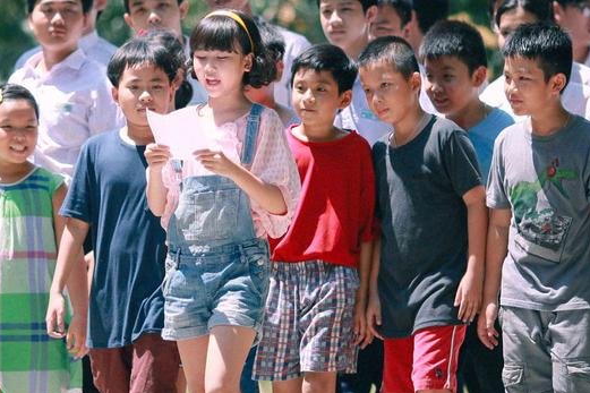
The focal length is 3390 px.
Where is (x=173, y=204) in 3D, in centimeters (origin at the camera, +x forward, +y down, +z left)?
(1126, 3, 40)

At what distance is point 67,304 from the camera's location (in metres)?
12.1

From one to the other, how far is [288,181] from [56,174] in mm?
1566

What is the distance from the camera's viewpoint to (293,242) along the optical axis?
38.4 feet

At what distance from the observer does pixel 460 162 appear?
11.6 meters

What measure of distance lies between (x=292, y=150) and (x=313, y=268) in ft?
1.51

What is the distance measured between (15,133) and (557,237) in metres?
2.05

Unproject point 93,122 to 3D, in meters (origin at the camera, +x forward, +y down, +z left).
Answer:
(13.80, -0.30, 0.82)

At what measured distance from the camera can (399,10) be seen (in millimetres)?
14360

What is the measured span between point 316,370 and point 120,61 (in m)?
1.33

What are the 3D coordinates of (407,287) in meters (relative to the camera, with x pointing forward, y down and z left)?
(11.66, 0.31, -0.38)

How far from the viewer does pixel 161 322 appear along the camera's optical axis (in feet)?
38.2

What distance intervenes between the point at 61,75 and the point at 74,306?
2.09 metres

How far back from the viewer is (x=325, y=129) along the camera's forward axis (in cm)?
1182

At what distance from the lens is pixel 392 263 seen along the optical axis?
38.4 ft

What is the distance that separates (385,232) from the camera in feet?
38.7

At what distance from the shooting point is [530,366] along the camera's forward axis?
37.4 feet

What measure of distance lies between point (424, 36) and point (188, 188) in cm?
272
